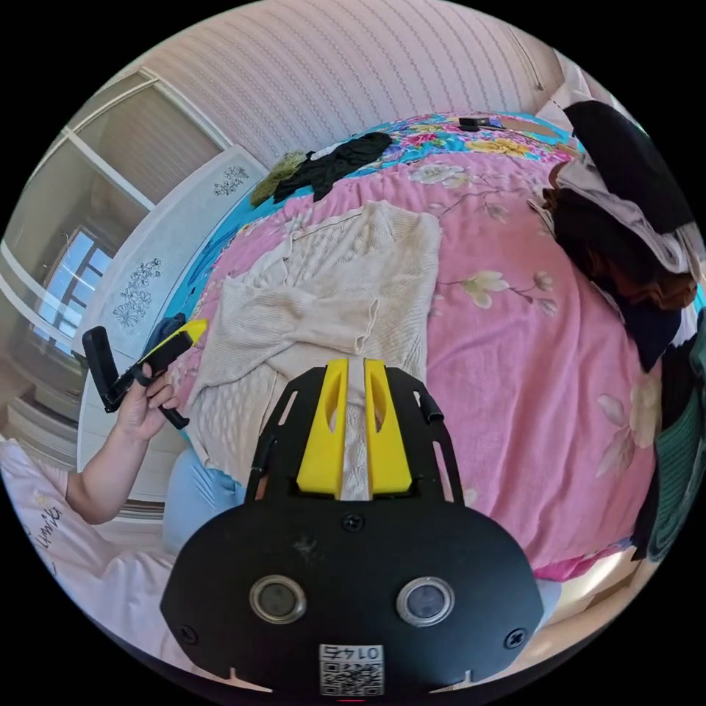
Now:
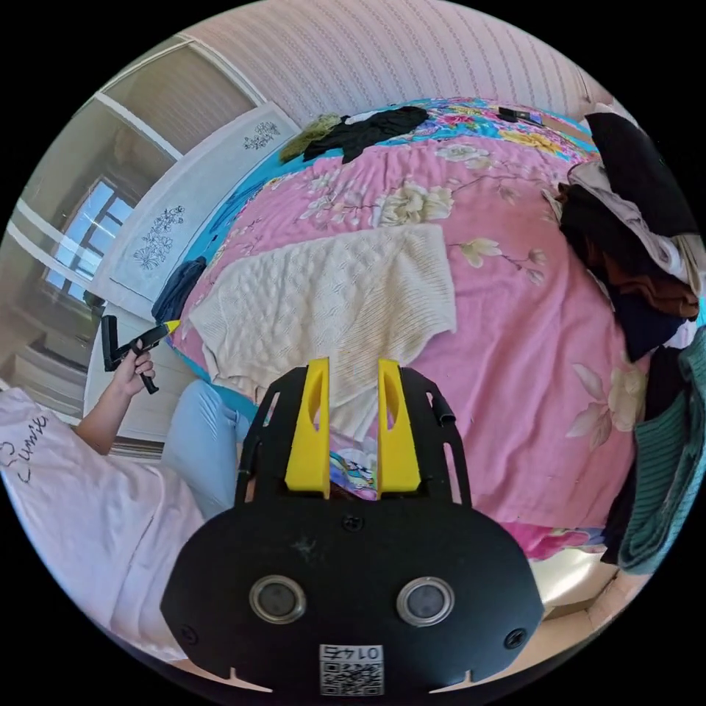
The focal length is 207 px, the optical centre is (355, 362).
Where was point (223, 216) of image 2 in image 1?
[200, 267]
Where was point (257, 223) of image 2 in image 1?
[233, 274]
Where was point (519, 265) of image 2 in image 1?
[528, 296]
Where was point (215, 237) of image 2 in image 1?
[193, 291]
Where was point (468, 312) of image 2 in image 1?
[484, 365]
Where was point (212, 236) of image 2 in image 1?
[190, 289]
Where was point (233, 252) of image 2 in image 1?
[211, 307]
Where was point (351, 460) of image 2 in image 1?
hidden
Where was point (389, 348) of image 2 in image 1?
hidden
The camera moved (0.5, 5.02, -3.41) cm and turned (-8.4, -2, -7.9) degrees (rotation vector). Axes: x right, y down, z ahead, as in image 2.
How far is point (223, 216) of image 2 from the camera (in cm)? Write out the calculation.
In image 1: (200, 267)
Lens distortion: too large to triangulate
Estimated depth ≈ 84.3 cm
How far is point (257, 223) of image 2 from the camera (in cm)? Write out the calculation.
In image 1: (233, 274)
Lens distortion: too large to triangulate
Estimated depth ≈ 52.9 cm
